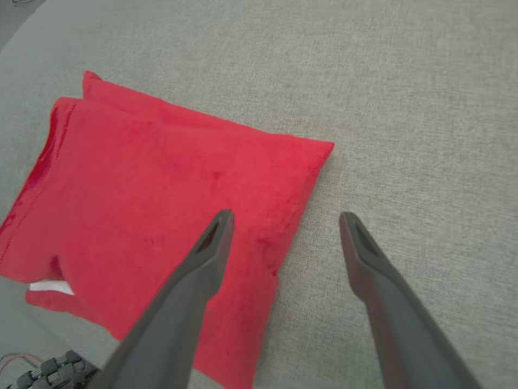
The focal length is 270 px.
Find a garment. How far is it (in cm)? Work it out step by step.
Pixel: (148, 195)
Opposite edges: (112, 335), (188, 110)
Apparent size = √((188 - 112)² + (335 - 110)²) = 237 px
Actual size ≈ 15.9 cm
Distance = focal length × actual size / apparent size = 270 × 15.9 / 237 = 18.1 cm
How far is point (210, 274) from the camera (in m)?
0.079
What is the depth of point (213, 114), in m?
0.214
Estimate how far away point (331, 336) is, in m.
0.147
